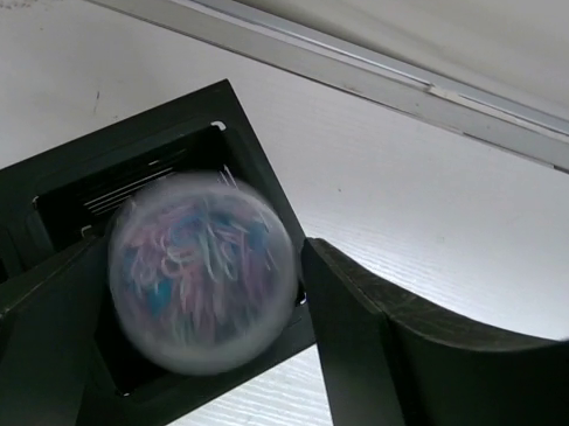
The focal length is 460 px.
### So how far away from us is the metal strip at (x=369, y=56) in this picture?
Around 13.9 in

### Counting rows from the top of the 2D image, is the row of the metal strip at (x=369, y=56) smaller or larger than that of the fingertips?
Smaller

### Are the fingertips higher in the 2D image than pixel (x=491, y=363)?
Yes

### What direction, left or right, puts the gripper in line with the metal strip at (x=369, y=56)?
Right

